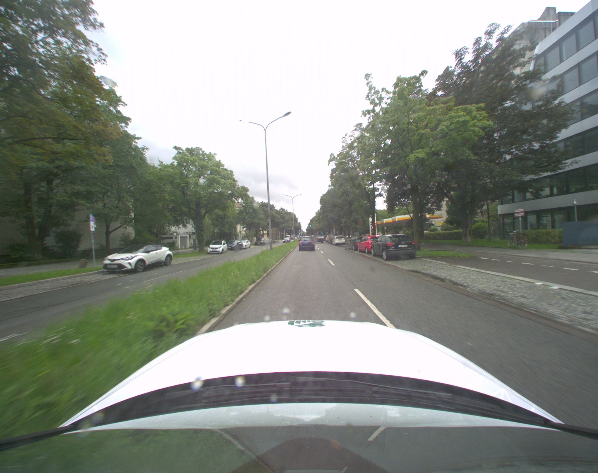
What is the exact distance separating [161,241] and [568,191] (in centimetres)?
5491

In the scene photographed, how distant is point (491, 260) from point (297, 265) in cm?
911

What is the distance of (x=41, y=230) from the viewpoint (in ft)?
59.1

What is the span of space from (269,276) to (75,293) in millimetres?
6392

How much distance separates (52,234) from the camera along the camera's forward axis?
21787mm

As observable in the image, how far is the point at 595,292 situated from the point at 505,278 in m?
1.91

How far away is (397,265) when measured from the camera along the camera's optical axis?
11802mm

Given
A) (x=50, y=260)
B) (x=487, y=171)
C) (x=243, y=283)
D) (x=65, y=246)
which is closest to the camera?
(x=243, y=283)

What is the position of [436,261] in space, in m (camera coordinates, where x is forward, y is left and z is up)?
(11.44, -6.80, -1.31)

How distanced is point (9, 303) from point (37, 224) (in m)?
16.4

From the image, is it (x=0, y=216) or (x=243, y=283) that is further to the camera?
(x=0, y=216)

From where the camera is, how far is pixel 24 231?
64.2 ft

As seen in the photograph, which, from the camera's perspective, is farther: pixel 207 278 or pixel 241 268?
pixel 241 268

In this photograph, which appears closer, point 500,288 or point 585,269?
point 500,288

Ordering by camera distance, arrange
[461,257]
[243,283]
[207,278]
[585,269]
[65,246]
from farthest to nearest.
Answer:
[65,246], [461,257], [585,269], [243,283], [207,278]

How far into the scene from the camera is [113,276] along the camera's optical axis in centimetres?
1166

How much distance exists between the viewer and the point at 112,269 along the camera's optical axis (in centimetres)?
1204

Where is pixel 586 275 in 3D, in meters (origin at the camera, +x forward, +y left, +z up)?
(6.44, -8.14, -1.16)

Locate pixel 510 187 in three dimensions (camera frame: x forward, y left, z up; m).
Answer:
(16.93, -15.69, 3.54)

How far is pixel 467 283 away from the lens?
6847mm

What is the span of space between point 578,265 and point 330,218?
124 feet

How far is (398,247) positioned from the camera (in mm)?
12458

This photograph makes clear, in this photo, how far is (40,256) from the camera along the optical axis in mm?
17865
